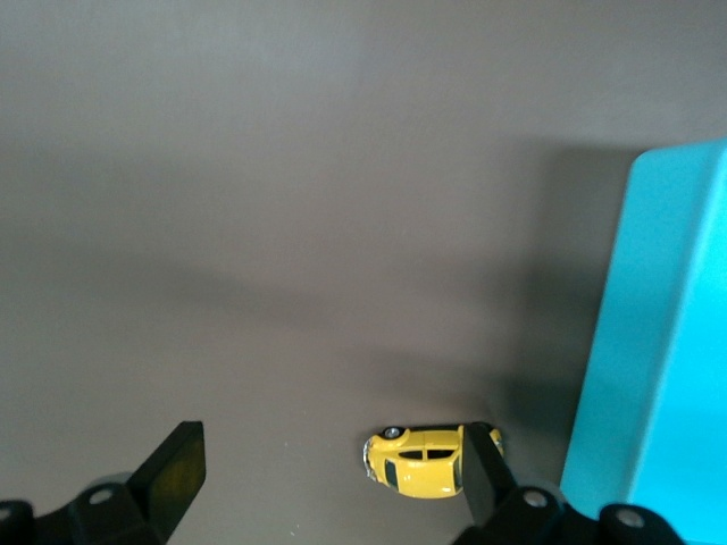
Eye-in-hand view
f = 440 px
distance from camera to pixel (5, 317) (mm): 366
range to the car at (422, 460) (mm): 324
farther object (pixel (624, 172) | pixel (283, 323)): pixel (283, 323)
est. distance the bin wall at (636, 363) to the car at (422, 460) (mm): 164
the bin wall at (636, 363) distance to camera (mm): 236
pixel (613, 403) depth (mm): 259
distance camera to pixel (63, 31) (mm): 299
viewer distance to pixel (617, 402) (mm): 255
